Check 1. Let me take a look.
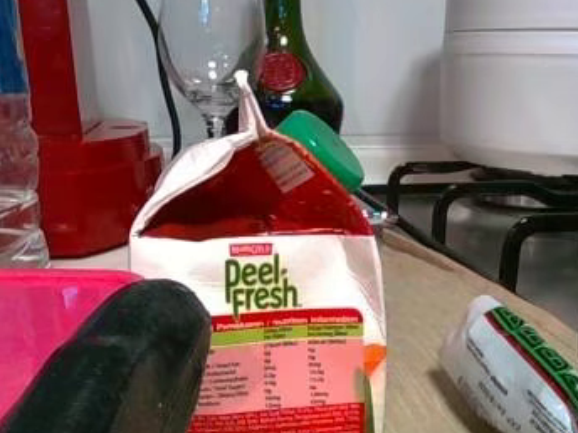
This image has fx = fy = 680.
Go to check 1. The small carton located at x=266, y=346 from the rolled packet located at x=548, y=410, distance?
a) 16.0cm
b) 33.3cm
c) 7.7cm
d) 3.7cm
c)
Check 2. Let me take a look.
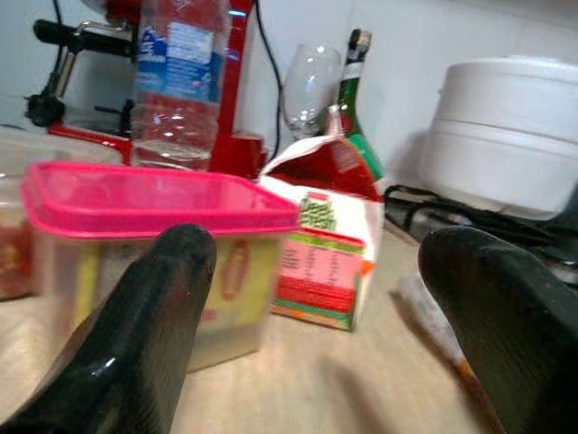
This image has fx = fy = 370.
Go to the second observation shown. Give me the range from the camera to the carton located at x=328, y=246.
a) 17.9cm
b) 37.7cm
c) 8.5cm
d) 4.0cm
a)
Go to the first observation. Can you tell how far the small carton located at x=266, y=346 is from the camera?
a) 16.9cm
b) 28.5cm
a)
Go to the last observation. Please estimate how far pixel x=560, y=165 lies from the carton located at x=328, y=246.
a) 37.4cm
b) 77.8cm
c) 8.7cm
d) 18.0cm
a)
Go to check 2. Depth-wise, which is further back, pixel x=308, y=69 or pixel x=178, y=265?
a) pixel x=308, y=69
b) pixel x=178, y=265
a)
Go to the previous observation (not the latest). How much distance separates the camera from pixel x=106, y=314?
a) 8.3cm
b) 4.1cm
a)
